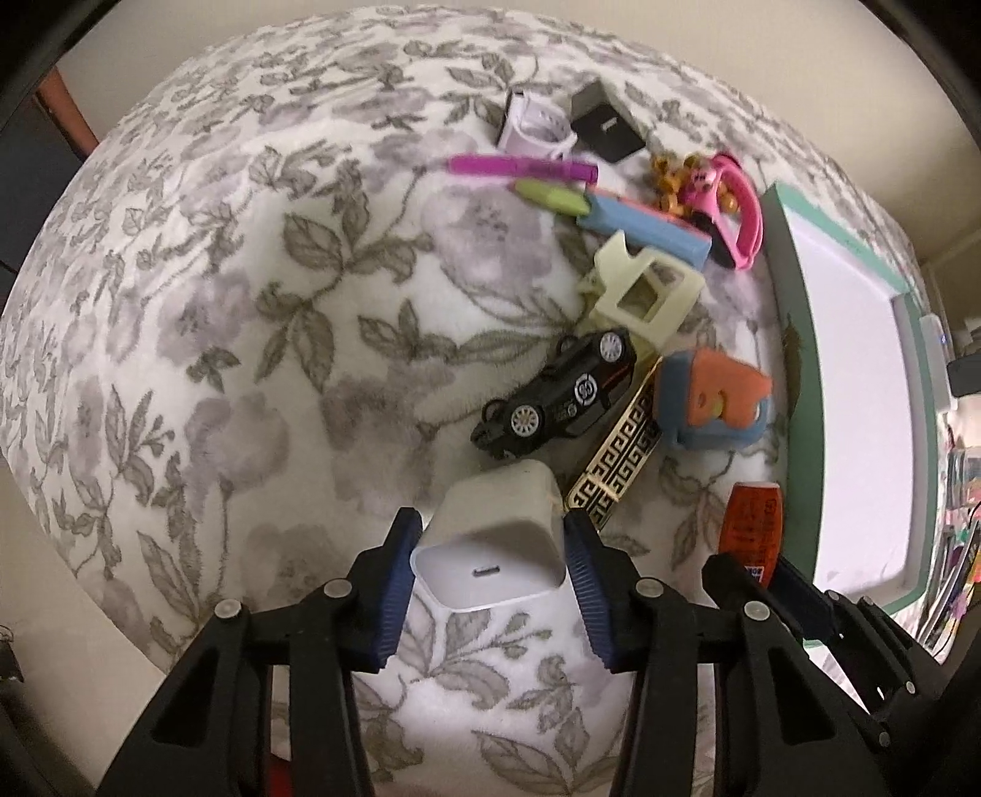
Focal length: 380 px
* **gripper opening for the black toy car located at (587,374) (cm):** 3
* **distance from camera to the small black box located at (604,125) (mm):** 163
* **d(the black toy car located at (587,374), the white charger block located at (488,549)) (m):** 0.07
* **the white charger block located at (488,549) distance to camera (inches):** 4
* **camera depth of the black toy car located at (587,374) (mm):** 132
